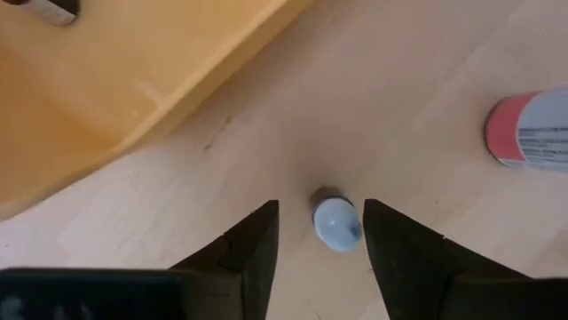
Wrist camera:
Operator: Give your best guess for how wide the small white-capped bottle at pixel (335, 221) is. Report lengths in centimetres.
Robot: 1.7
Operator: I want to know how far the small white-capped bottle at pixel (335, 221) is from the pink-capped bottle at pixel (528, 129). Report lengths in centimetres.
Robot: 8.8
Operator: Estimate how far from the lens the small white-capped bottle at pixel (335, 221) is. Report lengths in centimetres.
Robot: 10.8
